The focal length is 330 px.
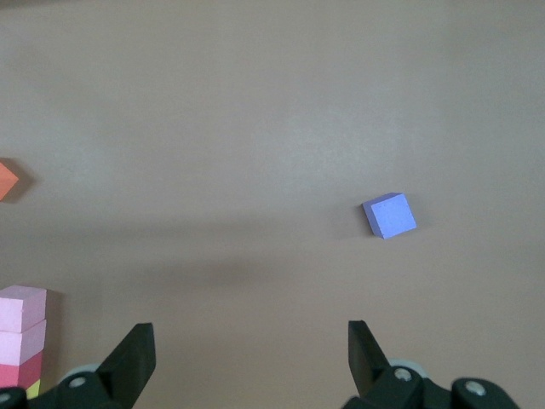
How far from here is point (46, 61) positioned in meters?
0.59

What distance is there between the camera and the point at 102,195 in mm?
607

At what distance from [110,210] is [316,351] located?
467mm

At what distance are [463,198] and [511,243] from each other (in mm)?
123

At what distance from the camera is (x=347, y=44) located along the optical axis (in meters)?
0.58

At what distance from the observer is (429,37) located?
0.58m

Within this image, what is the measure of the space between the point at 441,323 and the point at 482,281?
108 millimetres

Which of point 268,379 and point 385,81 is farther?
point 268,379

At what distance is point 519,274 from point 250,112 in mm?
577

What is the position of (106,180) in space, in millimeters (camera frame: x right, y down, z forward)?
(-309, -47, 604)

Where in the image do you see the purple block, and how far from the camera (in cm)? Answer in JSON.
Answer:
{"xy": [390, 215], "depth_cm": 54.1}

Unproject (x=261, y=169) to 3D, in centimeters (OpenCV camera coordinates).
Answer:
(-2.3, -6.5, 59.8)

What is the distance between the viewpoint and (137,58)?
1.930 ft

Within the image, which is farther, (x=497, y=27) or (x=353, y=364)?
(x=497, y=27)

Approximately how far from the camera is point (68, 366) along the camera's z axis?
0.63 meters

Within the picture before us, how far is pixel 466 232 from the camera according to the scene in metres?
0.60

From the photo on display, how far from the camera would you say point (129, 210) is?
1.992 feet
